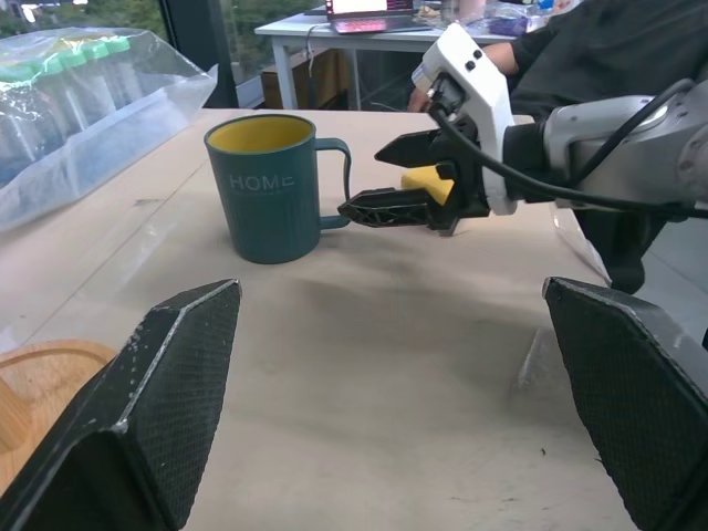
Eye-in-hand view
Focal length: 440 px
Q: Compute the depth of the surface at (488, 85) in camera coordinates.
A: 23.9 centimetres
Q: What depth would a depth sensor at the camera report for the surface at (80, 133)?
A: 41.4 centimetres
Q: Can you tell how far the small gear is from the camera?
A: not in frame
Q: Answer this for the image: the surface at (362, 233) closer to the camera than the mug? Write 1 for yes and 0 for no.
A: 0
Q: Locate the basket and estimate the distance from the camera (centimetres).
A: basket not visible
